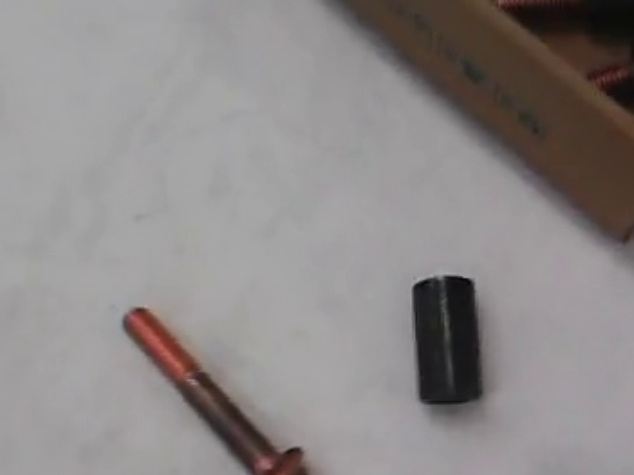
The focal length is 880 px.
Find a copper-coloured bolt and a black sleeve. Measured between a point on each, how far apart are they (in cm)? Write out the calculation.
Copper-coloured bolt: at (214, 412), depth ~ 24.0 cm
Black sleeve: at (447, 340), depth ~ 24.0 cm
Offset across the image ~ 6.6 cm
Depth offset = 24.0 - 24.0 = 0.0 cm
Straight-line distance = sqrt(offset across the image**2 + depth offset**2) = sqrt(6.6**2 + 0.0**2) = 6.6 cm
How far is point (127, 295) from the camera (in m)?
0.258
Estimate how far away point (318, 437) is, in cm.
24.9
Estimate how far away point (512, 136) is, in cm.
24.4
